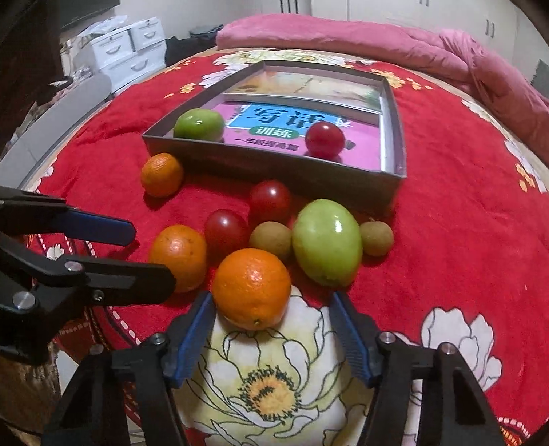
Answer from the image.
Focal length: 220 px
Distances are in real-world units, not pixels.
Input: Straight-line distance, the spot at pixel column 337, row 120 to the spot at pixel column 95, row 244?
Output: approx. 27.2 cm
Input: how far between the spot at pixel column 197, row 115 and the spot at pixel column 116, row 92
Output: approx. 134.6 cm
Input: How far do you reckon the spot at pixel column 377, row 111 is from the spot at pixel column 133, row 220?
Output: approx. 27.0 cm
Input: Verify: the spot at pixel column 377, row 111 has smaller depth from the camera than the spot at pixel column 116, row 92.
Output: yep
Input: Need depth of the spot at pixel column 378, row 298 from the camera.
Output: approx. 10.9 cm
Input: i need the depth for the spot at pixel column 95, row 244
Output: approx. 14.3 cm
